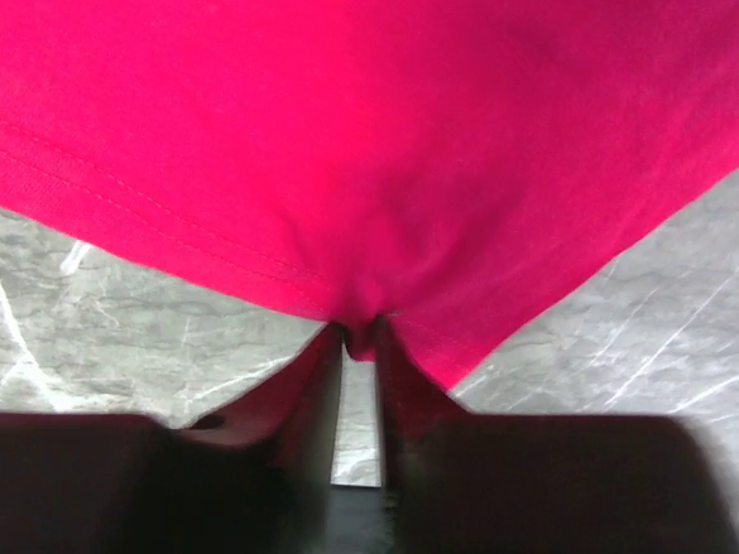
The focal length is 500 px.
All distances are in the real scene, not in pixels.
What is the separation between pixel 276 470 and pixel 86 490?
0.133 ft

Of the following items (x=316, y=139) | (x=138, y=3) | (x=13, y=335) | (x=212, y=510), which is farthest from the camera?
(x=13, y=335)

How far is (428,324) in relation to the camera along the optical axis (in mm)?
152

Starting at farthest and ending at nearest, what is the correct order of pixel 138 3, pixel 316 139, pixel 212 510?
1. pixel 316 139
2. pixel 138 3
3. pixel 212 510

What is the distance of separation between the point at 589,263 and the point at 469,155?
54 millimetres

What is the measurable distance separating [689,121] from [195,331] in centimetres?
13.9

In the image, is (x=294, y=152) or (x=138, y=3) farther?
(x=294, y=152)

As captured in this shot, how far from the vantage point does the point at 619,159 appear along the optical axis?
118 millimetres

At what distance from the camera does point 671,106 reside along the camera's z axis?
0.357 ft

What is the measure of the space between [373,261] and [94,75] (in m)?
0.075

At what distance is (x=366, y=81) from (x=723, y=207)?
0.105 metres

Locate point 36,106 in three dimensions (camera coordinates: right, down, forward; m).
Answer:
(-0.066, -0.034, 0.097)

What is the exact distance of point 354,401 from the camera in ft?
0.586

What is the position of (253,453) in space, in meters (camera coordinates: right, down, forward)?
(-0.014, 0.021, 0.058)

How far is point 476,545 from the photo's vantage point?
3.1 cm

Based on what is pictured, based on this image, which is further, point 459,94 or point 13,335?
point 13,335

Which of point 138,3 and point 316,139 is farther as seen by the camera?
point 316,139

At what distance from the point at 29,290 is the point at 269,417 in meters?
0.092

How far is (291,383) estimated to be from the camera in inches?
3.79

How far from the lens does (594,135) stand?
0.113 m

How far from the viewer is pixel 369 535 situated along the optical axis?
10.03 inches

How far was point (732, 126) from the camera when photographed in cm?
11.4

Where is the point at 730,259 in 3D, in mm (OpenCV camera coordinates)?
(110, -5, 148)
